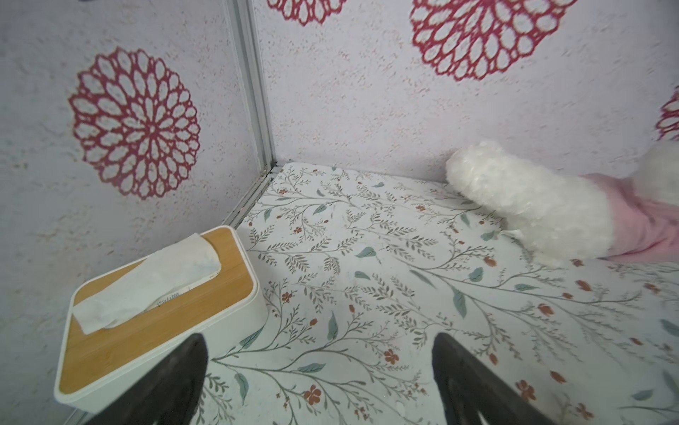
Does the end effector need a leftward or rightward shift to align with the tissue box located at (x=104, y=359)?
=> left
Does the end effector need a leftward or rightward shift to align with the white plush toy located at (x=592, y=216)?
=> right
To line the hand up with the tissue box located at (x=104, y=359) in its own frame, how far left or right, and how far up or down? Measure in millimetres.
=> left: 184 millimetres / down: 108 millimetres
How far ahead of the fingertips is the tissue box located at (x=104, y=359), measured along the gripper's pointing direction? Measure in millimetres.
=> about 63 millimetres
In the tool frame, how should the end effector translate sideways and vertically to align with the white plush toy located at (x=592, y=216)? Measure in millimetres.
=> right: 302 millimetres / down: 38 millimetres
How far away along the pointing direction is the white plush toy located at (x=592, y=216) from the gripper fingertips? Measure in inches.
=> about 6.7 inches
